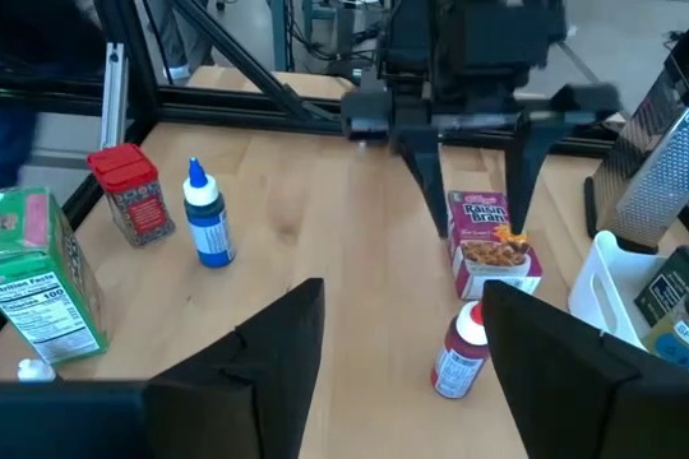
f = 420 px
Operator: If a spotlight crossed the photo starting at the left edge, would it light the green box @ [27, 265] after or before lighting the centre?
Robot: Before
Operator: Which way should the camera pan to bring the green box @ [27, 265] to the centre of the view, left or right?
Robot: Left
